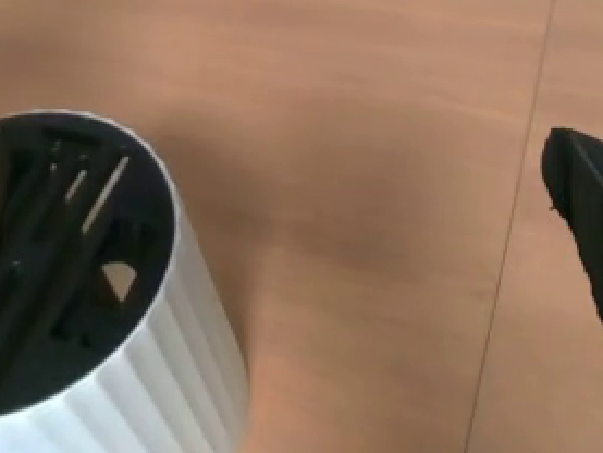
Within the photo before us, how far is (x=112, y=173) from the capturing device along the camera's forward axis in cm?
31.8

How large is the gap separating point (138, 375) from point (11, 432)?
5.2cm

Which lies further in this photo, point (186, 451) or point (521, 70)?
point (521, 70)

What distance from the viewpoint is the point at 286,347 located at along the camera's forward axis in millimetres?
484

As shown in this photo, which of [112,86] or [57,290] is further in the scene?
[112,86]

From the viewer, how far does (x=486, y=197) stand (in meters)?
0.54

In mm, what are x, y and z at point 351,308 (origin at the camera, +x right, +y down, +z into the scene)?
(33, 54, 498)

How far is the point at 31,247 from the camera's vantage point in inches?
11.70

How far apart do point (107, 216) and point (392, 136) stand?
32.5 centimetres

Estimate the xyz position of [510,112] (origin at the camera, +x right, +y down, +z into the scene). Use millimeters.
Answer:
(167, -94, 587)

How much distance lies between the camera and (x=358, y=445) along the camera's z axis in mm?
447

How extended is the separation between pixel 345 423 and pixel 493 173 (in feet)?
0.73

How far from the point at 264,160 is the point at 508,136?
19.2cm

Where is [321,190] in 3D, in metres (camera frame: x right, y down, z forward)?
(0.014, -0.029, 0.554)

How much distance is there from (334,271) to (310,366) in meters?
0.07

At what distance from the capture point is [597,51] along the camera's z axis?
0.62m

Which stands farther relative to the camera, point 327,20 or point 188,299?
point 327,20

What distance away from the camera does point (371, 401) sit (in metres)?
0.46

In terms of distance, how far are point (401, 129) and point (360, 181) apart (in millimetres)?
63

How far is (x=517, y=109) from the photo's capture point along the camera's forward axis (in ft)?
1.93

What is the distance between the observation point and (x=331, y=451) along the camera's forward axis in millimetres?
445
